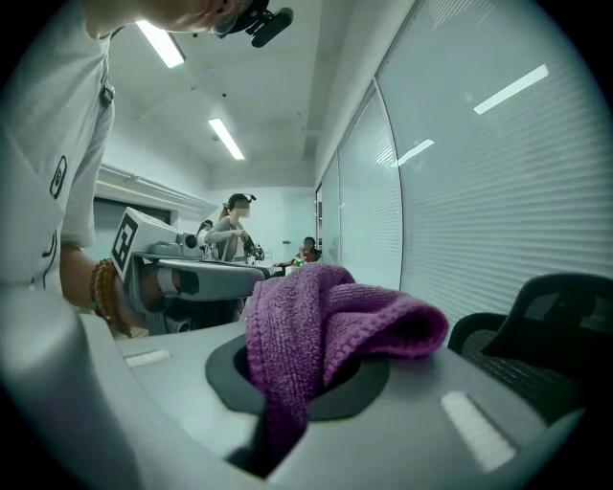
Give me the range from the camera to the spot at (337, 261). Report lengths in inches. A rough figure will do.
roughly 70 in
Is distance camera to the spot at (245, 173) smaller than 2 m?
no
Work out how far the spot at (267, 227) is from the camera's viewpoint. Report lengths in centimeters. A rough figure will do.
roughly 352 cm
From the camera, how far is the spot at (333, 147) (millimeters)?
roughly 1761 mm
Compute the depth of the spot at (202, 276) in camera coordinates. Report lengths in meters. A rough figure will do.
roughly 0.11 m
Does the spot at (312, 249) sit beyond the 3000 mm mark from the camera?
no
